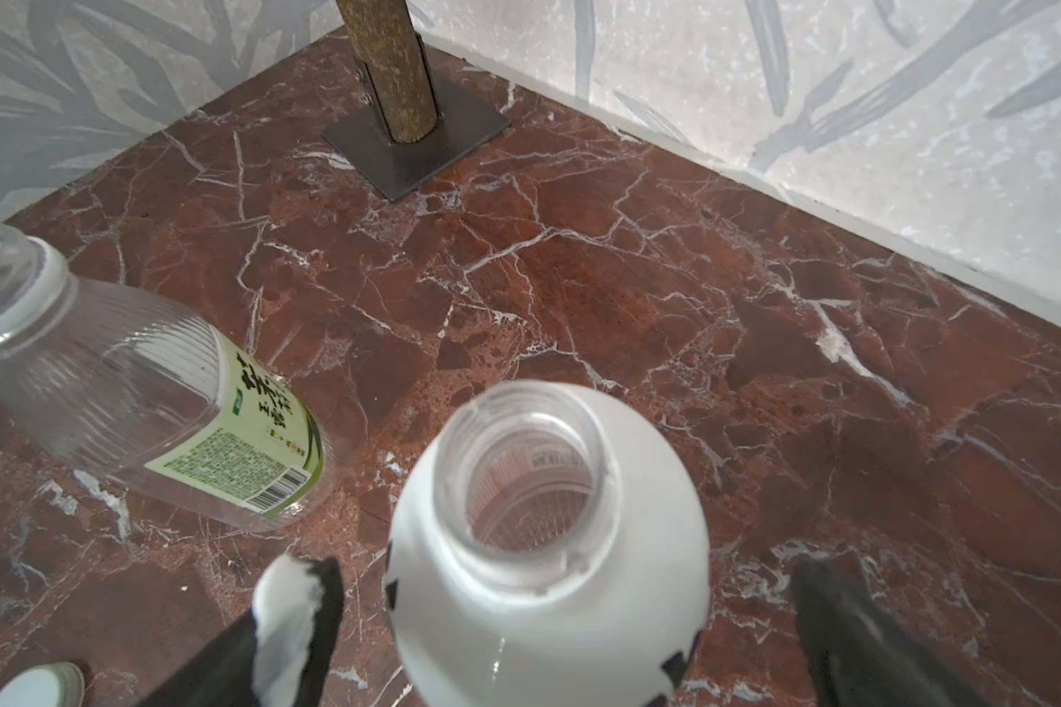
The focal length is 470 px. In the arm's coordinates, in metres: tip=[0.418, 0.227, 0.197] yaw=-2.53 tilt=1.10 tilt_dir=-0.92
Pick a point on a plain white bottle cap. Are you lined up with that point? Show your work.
Plain white bottle cap: pixel (49, 685)
Going straight down, the gripper lands at: (588, 643)
Gap right in the picture ≈ -0.277 m
Gap up in the picture ≈ -0.020 m
Picture right, in the arm's axes = (cos(yaw), sin(yaw)) = (cos(-2.53), sin(-2.53)) = (-0.819, -0.574)
Picture up, in the arm's axes = (-sin(yaw), cos(yaw)) = (0.574, -0.819)
Move = gap right × picture right + gap up × picture up = -0.277 × (-0.819, -0.574) + (-0.020) × (0.574, -0.819) = (0.215, 0.175) m
Goal = tip + move = (0.418, 0.227) + (0.215, 0.175) = (0.633, 0.402) m
Distance to move = √(0.215² + 0.175²) = 0.277 m
Lined up (within 0.02 m)? 0.277 ≥ 0.02, so no
